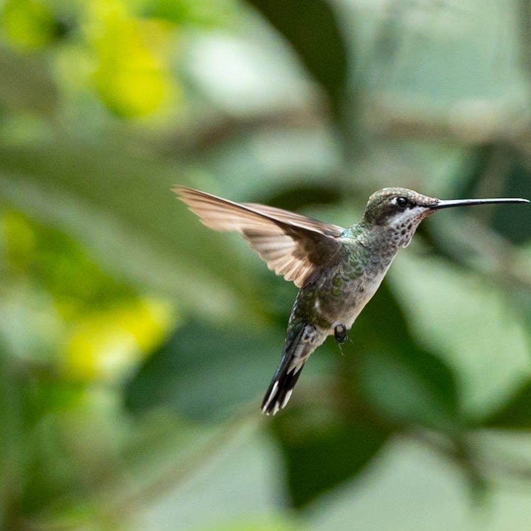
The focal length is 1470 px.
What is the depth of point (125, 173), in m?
0.677
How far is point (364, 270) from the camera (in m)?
0.450
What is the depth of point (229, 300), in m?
0.658
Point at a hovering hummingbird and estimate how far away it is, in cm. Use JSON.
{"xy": [321, 263], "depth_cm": 46.6}
